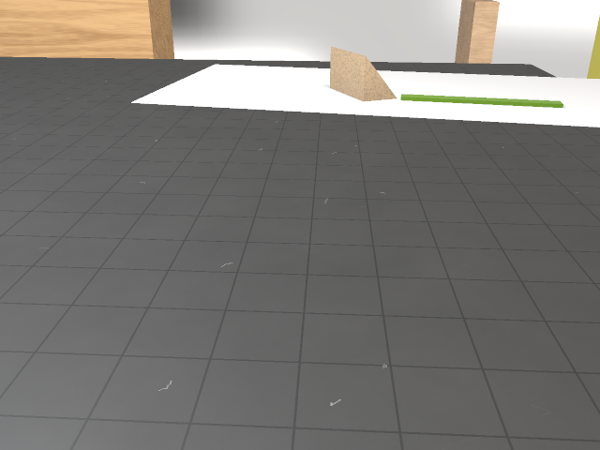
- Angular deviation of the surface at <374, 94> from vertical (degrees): 0
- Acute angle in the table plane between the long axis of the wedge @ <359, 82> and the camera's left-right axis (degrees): 67
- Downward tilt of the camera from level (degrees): 24
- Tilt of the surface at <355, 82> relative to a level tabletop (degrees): 90
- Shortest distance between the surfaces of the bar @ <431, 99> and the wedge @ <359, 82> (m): 0.005
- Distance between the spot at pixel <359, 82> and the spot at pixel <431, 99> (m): 0.099
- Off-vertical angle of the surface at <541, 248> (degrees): 90
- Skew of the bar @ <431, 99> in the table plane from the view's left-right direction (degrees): 11
